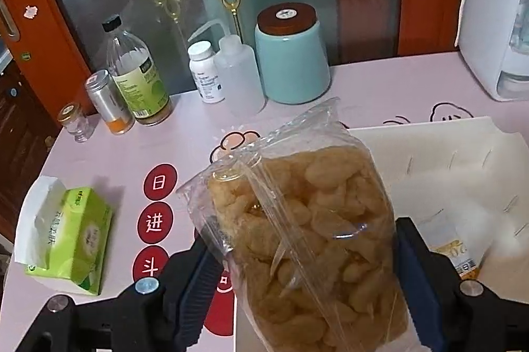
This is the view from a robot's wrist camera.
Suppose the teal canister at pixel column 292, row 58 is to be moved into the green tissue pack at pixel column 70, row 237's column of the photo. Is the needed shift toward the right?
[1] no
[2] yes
1
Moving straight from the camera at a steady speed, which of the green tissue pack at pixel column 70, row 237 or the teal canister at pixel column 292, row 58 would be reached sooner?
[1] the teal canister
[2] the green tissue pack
2
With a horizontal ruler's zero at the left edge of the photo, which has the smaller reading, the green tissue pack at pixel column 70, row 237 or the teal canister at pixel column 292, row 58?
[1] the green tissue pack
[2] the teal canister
1
